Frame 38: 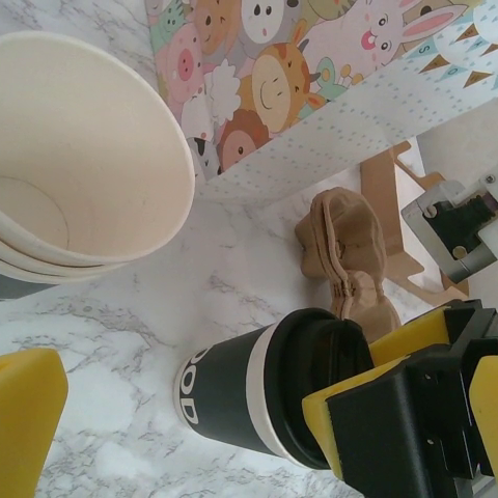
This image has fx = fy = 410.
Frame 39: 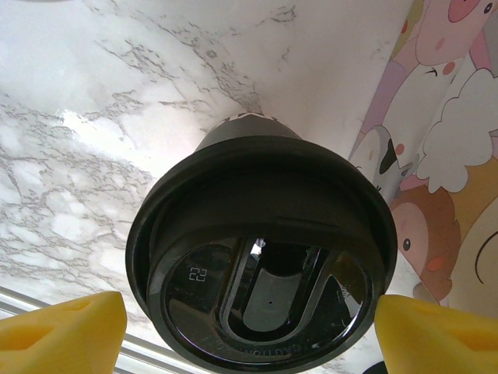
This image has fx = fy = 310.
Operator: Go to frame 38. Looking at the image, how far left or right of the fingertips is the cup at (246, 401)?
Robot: left 13 mm
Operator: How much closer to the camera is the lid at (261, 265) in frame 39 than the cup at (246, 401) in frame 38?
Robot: 143 mm
